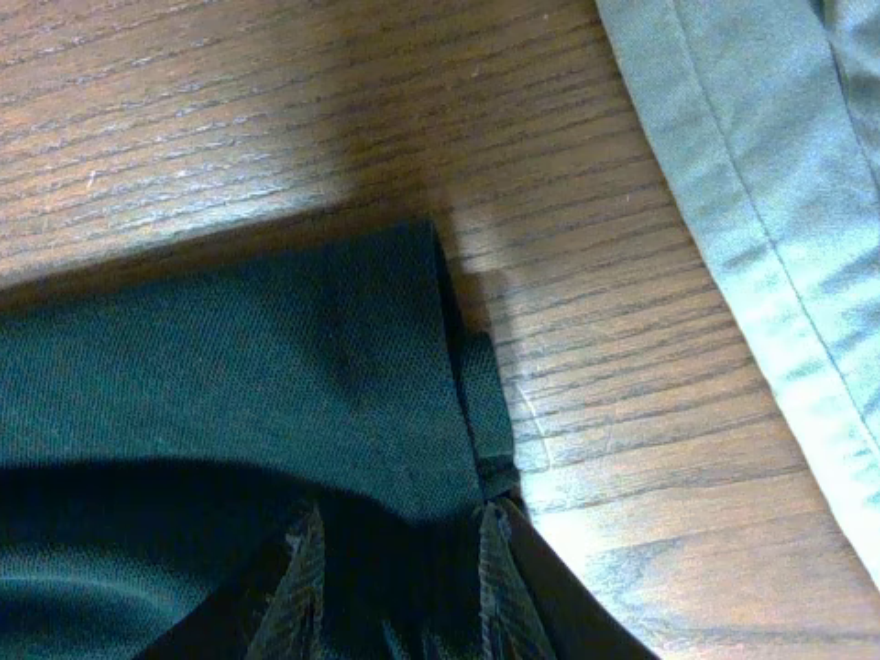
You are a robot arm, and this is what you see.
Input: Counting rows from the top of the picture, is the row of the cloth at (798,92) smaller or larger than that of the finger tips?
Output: Smaller.
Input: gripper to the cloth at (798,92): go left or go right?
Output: Right.
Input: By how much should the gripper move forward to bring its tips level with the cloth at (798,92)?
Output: 4.6 centimeters.
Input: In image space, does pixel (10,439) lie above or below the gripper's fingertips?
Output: Above.
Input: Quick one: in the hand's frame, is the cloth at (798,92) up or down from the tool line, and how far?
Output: 6.5 centimeters up.
